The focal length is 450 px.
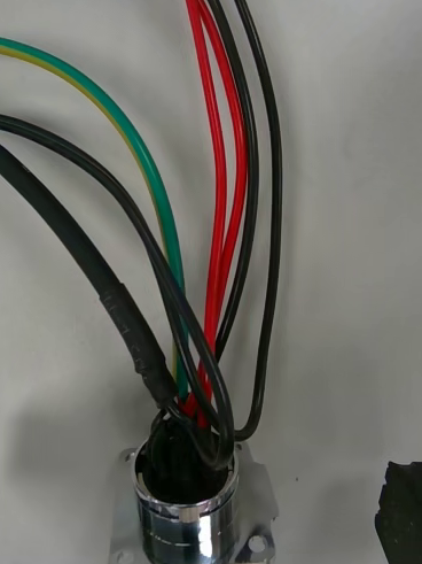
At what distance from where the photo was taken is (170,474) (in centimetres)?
8.8

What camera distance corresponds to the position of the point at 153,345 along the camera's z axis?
8.5 cm

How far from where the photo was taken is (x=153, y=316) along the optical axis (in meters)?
0.109

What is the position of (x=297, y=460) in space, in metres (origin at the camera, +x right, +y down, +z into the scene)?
(0.021, 0.043, 0.110)

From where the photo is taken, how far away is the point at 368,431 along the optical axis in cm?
10.9

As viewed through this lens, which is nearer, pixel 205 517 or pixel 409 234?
pixel 205 517

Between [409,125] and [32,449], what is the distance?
119mm

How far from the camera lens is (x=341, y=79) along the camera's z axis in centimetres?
10.3

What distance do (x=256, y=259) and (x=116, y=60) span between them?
5.7cm

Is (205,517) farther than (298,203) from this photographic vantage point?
No

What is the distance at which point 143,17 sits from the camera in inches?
4.03

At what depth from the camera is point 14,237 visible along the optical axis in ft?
0.351

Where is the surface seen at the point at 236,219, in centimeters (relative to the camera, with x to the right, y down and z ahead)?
(0.6, -1.4, 10.3)

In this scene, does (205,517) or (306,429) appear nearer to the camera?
(205,517)

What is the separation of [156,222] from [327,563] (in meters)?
0.094

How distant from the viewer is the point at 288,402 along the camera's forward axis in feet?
0.358

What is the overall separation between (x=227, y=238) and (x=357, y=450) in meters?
0.060

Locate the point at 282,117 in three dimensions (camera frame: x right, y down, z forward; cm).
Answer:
(1.6, -3.8, 10.4)

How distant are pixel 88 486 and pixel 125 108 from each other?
3.66 inches

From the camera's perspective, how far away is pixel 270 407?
109 mm

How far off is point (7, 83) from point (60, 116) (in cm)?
1.5
